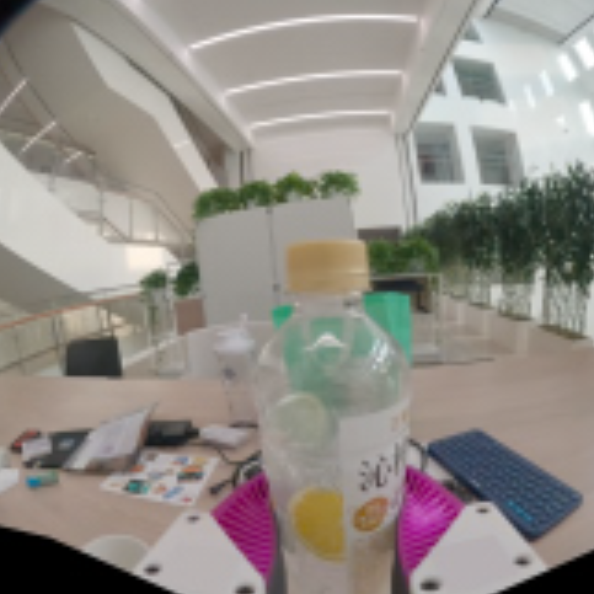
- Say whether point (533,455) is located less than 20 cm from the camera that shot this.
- no
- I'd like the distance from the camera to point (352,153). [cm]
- approximately 805.5 cm
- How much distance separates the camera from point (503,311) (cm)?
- approximately 336.6 cm
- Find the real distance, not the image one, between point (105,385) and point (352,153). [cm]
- approximately 846.1 cm
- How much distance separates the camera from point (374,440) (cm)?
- approximately 8.9 cm
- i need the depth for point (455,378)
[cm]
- approximately 77.8 cm
